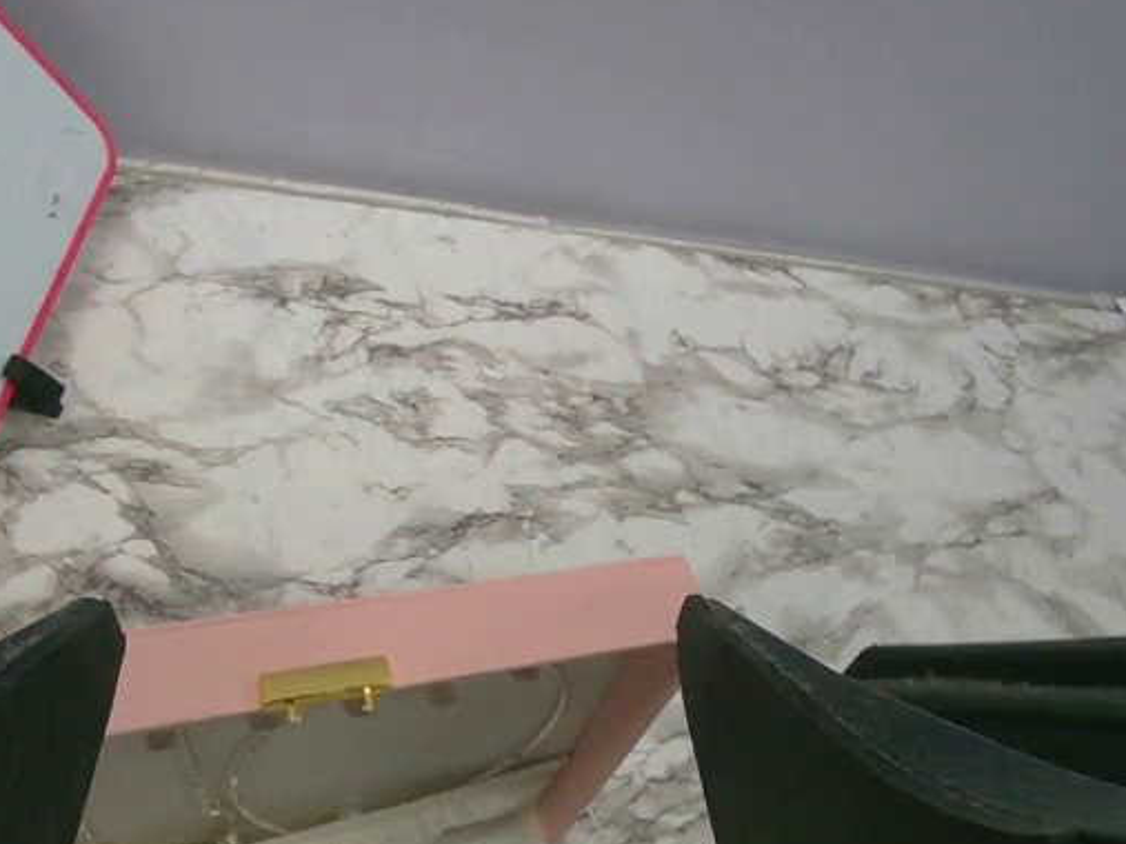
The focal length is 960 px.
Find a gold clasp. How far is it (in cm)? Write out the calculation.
Pixel: (327, 682)
Opposite edges: (261, 702), (392, 681)
Size in pixels = sqrt((392 - 261)**2 + (702 - 681)**2) = 133 px
Physical size ~ 3.3 cm
Depth = focal length * physical size / size in pixels = 960 * 3.3 / 133 = 23.8 cm
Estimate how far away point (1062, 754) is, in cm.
17.0
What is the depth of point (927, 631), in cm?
59.8
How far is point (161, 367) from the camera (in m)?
0.549
